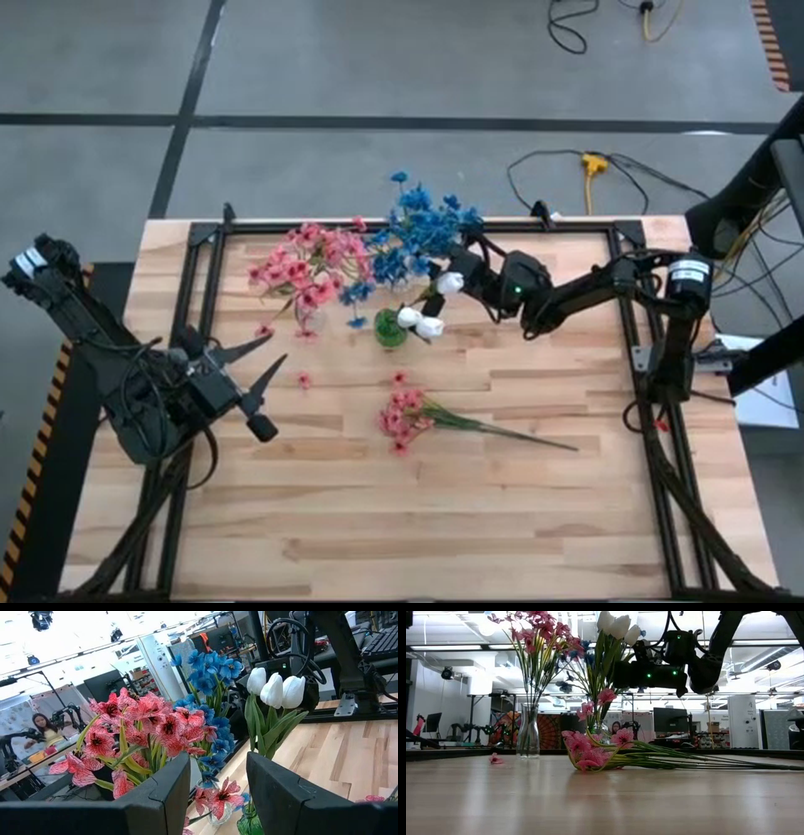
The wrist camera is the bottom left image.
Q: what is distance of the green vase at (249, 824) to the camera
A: 37.5 cm
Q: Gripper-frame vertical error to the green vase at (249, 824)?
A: Down 24.8 cm
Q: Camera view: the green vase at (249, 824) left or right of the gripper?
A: Right
